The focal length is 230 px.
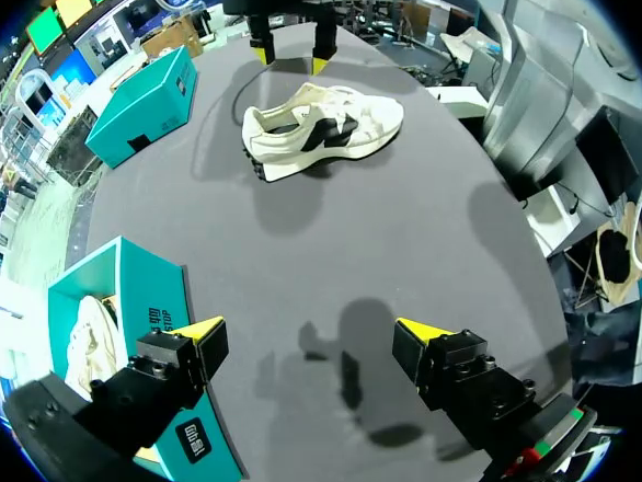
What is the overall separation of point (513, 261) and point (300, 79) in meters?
0.622

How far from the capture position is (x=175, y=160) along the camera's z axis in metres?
0.426

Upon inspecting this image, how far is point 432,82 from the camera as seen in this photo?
1.271 meters

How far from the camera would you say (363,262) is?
316mm

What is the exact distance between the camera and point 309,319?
0.963 feet

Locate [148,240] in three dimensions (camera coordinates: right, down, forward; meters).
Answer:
(-0.334, 0.000, 0.359)

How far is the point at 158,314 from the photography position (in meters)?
0.233

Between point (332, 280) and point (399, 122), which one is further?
point (399, 122)

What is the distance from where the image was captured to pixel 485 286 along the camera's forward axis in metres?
0.283

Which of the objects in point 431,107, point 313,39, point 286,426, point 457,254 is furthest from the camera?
point 313,39

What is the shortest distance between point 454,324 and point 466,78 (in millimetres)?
1278

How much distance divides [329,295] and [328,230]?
0.306 ft

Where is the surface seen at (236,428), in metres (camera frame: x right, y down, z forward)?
(-0.123, 0.274, 0.238)

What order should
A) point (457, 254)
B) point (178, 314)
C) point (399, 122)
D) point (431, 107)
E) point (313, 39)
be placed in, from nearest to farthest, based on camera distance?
point (178, 314), point (457, 254), point (399, 122), point (431, 107), point (313, 39)

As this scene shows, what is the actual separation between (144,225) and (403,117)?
1.908 feet

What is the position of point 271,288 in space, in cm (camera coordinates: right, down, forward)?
(-6.9, 6.6, 31.2)

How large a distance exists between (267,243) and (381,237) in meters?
0.166

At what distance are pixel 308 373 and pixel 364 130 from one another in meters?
0.370

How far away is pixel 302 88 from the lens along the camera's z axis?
304 millimetres

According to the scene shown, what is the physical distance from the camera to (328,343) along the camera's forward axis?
0.920 ft

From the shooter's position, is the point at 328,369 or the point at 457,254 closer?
the point at 328,369

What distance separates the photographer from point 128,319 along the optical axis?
177 mm

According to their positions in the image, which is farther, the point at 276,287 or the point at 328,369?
the point at 276,287
